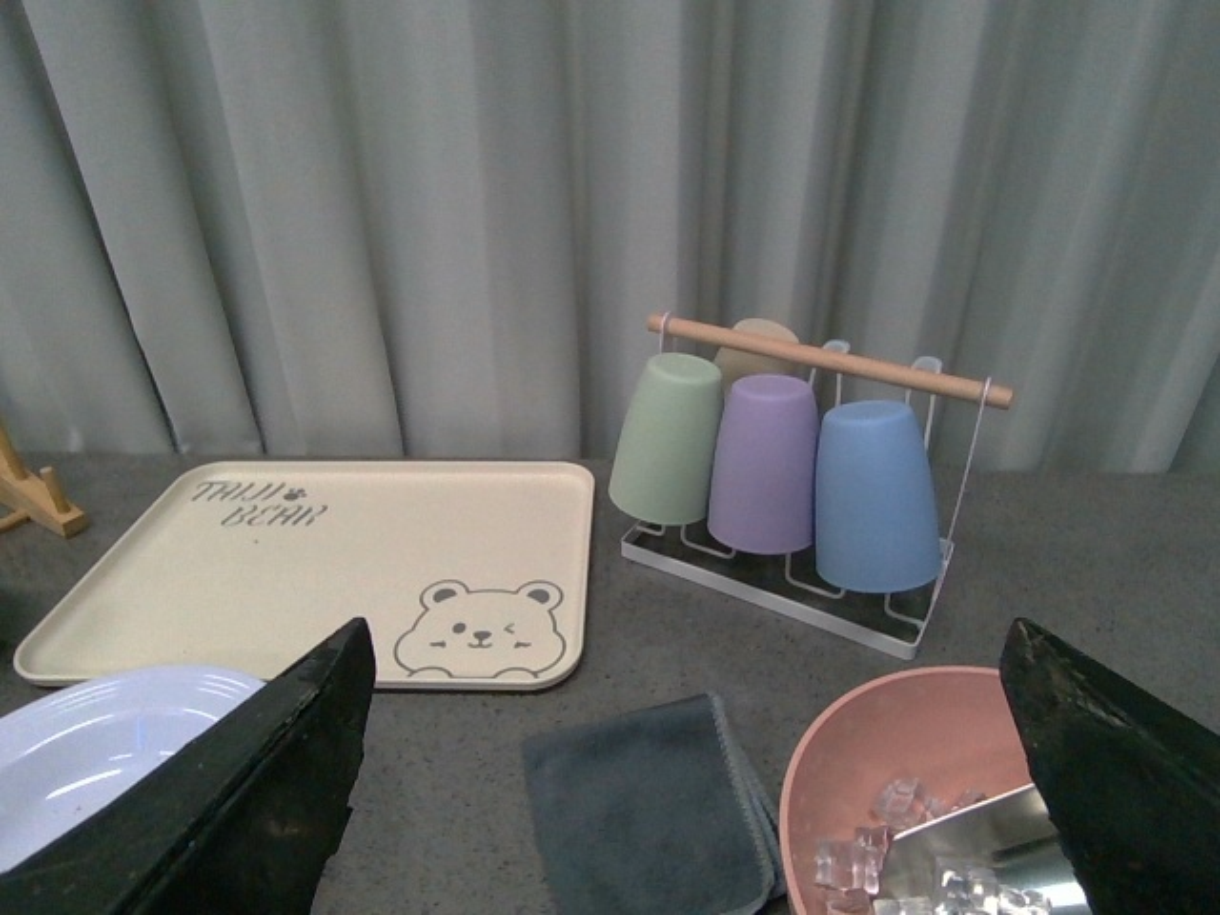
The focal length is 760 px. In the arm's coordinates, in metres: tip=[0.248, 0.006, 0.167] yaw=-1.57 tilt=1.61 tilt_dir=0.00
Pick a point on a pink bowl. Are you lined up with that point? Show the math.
Pink bowl: at (938, 725)
Going straight down, the gripper lands: below the image
Offset right in the image ≈ 0.149 m
Offset up in the image ≈ 0.195 m
Image right, in the arm's axes = (cos(yaw), sin(yaw)) = (cos(-1.57), sin(-1.57)) = (0.001, -1.000)
Image up, in the arm's axes = (-sin(yaw), cos(yaw)) = (1.000, 0.001)
Move = offset right × image right + offset up × image up = 0.149 × (0.001, -1.000) + 0.195 × (1.000, 0.001) = (0.195, -0.149) m
Target = tip + move = (0.248, 0.006) + (0.195, -0.149) = (0.443, -0.143) m
Distance to move = √(0.195² + (-0.149)²) = 0.245 m
Lined up (within 0.02 m)? 0.245 ≥ 0.02, so no
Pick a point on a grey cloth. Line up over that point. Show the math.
Grey cloth: at (650, 805)
Going straight down, the gripper lands: below the image
Offset right in the image ≈ 0.005 m
Offset up in the image ≈ 0.197 m
Image right, in the arm's axes = (cos(yaw), sin(yaw)) = (cos(-1.57), sin(-1.57)) = (0.001, -1.000)
Image up, in the arm's axes = (-sin(yaw), cos(yaw)) = (1.000, 0.001)
Move = offset right × image right + offset up × image up = 0.005 × (0.001, -1.000) + 0.197 × (1.000, 0.001) = (0.197, -0.005) m
Target = tip + move = (0.248, 0.006) + (0.197, -0.005) = (0.445, 0.001) m
Distance to move = √(0.197² + (-0.005)²) = 0.197 m
Lined up before the move (within 0.02 m)? 0.197 ≥ 0.02, so no
